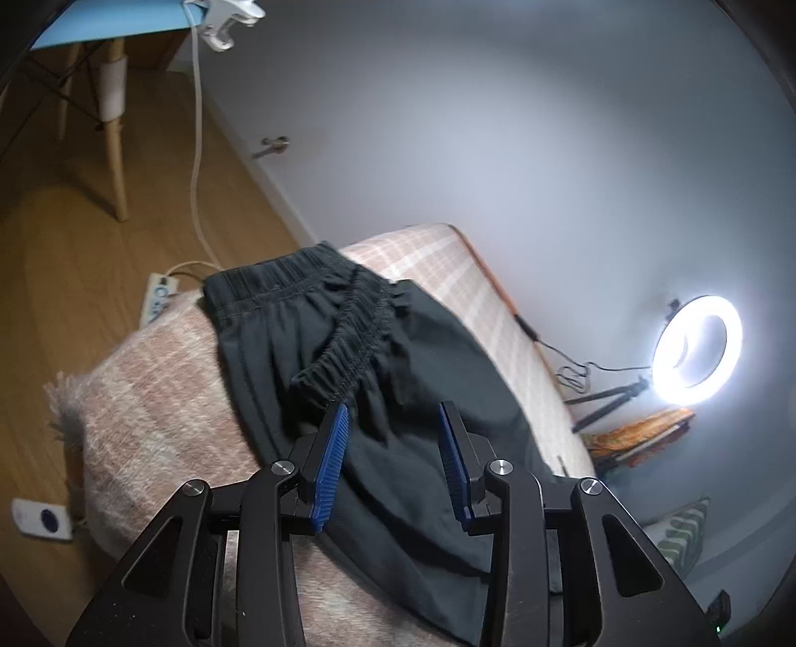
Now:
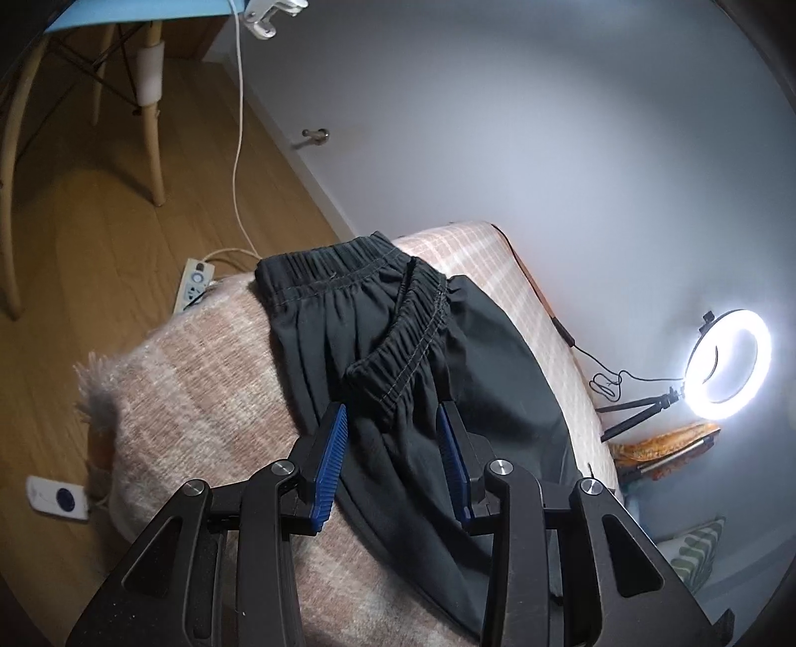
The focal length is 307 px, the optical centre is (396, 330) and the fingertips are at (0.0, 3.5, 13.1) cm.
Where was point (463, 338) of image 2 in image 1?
[407, 342]
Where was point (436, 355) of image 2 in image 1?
[379, 361]
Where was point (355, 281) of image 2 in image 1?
[299, 292]
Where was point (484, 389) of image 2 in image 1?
[432, 391]
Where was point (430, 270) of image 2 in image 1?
[373, 277]
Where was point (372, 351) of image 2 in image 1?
[315, 360]
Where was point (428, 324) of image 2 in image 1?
[370, 331]
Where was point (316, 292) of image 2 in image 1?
[259, 305]
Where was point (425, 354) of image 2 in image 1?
[368, 360]
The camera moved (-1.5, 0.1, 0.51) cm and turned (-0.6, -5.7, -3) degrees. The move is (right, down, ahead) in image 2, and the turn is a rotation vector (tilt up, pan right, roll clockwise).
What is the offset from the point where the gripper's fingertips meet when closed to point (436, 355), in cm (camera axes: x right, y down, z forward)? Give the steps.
In image 1: (379, 361)
Lens distortion: small
With the camera's turn undone = (379, 361) rotated by (0.6, 5.7, 3) degrees = (408, 358)
Shift in x = 408 - 436 = -28 px
Pixels from centre = 408 - 396 = 12 px
Depth = (focal length * move right - pixels from centre * move ahead) / shift = (307 * (-1.5) - 12 * 0.51) / (-28) = (-460.5 - 6.12) / (-28) = -466.62 / (-28) = 16.7 cm
Right of the camera = (x - centre x) * depth / focal length = (436 - 396) * 16.7 / 307 = 2.2 cm
Down from the camera = (y - centre y) * depth / focal length = (355 - 330) * 16.7 / 307 = 1.4 cm
From the fingertips = (right, down, depth) - fingertips = (2.2, 1.4, 16.7) - (0.0, 3.5, 13.1) = (2.2, -2.1, 3.6) cm
Would the fingertips close on that exact spot? no
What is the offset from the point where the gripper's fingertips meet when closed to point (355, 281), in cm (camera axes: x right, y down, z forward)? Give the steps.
In image 1: (299, 292)
Lens distortion: too large to triangulate
Depth ≈ 16.0 cm
Right of the camera = (x - centre x) * depth / focal length = (355 - 396) * 16.0 / 307 = -2.1 cm
Down from the camera = (y - centre y) * depth / focal length = (281 - 330) * 16.0 / 307 = -2.6 cm
From the fingertips = (right, down, depth) - fingertips = (-2.1, -2.6, 16.0) - (0.0, 3.5, 13.1) = (-2.1, -6.1, 2.9) cm
Would the fingertips close on that exact spot? no
